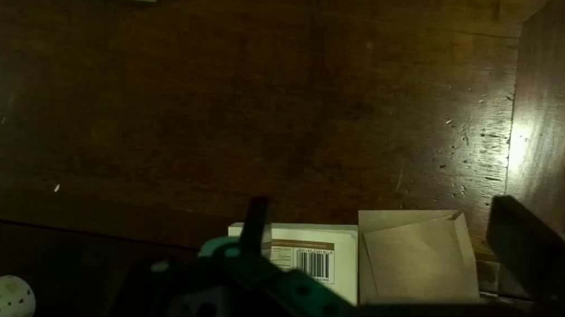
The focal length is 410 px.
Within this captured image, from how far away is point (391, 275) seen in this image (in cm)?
38.1

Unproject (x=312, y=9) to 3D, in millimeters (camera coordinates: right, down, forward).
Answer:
(32, -154, 420)

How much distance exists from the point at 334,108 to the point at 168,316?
1.115 ft

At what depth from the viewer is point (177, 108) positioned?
1.455ft

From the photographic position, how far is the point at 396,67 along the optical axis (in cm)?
40.3

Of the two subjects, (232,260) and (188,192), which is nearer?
(232,260)

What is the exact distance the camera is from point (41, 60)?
1.559ft

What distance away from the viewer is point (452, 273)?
14.68 inches

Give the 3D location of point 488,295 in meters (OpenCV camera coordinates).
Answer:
(0.200, 0.133, 0.383)

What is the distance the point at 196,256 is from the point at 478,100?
1.085ft

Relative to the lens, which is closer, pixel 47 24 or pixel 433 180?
pixel 433 180

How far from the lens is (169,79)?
0.446m

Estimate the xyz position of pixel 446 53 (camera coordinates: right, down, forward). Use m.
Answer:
(0.162, -0.105, 0.396)

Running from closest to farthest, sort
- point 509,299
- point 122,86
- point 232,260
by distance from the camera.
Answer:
point 232,260 < point 509,299 < point 122,86

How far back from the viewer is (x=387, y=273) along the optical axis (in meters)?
0.382

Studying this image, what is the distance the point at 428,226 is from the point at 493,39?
0.195 metres

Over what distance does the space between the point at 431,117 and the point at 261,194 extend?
0.188 meters

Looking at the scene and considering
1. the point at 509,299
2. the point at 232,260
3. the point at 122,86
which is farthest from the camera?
the point at 122,86

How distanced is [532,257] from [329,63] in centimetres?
31.8

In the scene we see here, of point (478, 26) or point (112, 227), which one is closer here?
point (478, 26)

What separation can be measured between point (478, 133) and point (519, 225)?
0.283 metres

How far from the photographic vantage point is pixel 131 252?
1.477 ft

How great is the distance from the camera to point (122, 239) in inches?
17.83
